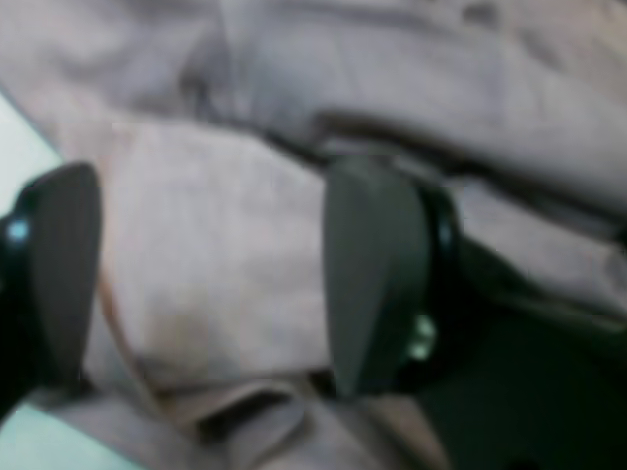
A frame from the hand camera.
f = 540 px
> Depth of the spot at [115, 187] from the viewer? Answer in mm.
Roughly 191 mm.
> does the spot at [503, 451] exceed 40 mm in distance from the camera
Reply YES or NO.
YES.
> Which sits closer to the camera, the spot at [474, 457] or the spot at [217, 11], in this frame?
The spot at [474, 457].
> distance camera the spot at [17, 118]
Answer in mm.
Roughly 193 mm.
> How far is the spot at [17, 118] to the spot at [474, 457]? Answer in mm.
Roughly 191 mm.
> Camera-to-spot at [244, 328] range? Answer in mm.
Roughly 185 mm.
> Less than 450 mm between the lens and the spot at [261, 174]? Reply YES or NO.
YES.
> Give an estimate of the distance between the spot at [244, 328] and the spot at [115, 187]. Answer in mm.
Roughly 70 mm.
